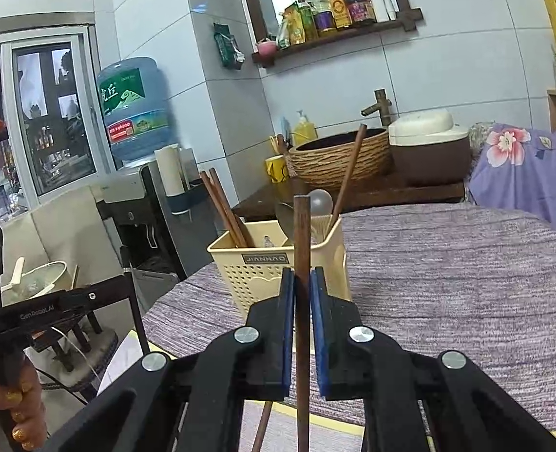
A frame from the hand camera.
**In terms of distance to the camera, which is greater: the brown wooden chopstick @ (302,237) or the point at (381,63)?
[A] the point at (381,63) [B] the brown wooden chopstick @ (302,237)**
[A] the point at (381,63)

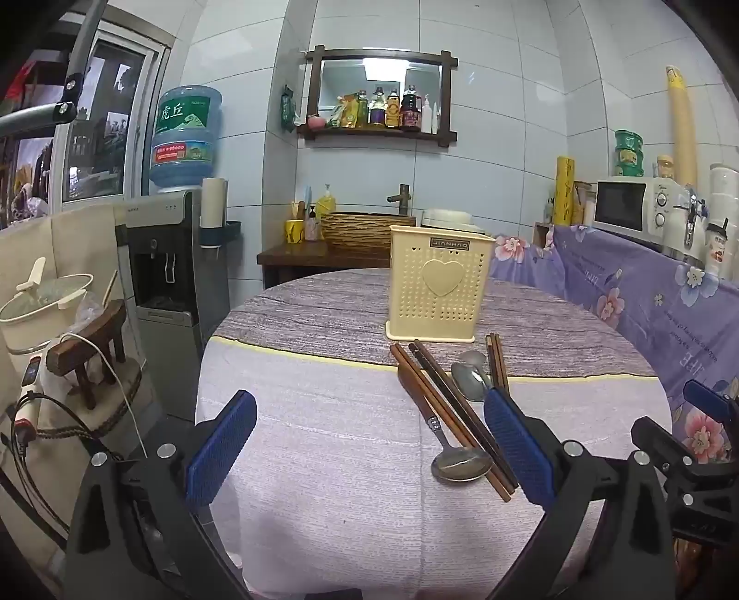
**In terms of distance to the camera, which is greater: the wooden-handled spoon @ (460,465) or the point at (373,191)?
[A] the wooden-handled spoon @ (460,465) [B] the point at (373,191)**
[B] the point at (373,191)

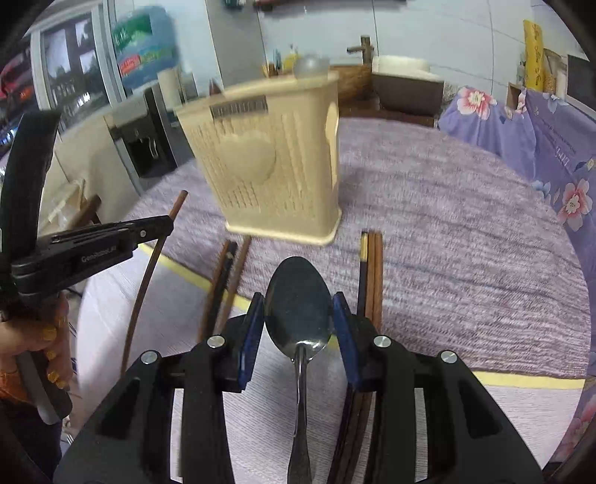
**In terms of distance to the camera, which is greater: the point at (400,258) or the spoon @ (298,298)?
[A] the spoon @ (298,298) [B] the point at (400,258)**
[B] the point at (400,258)

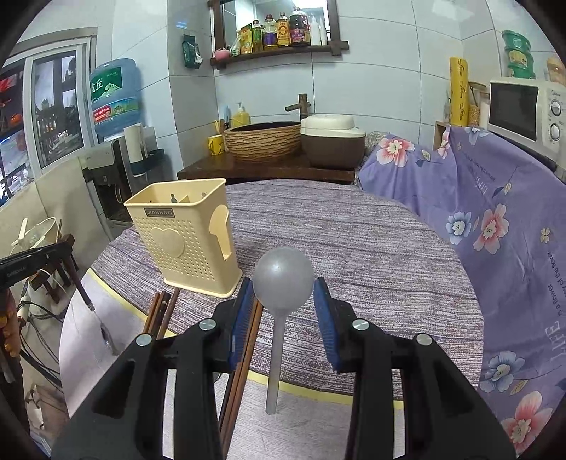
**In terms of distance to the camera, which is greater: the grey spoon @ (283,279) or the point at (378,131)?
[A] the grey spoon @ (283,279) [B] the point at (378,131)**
[B] the point at (378,131)

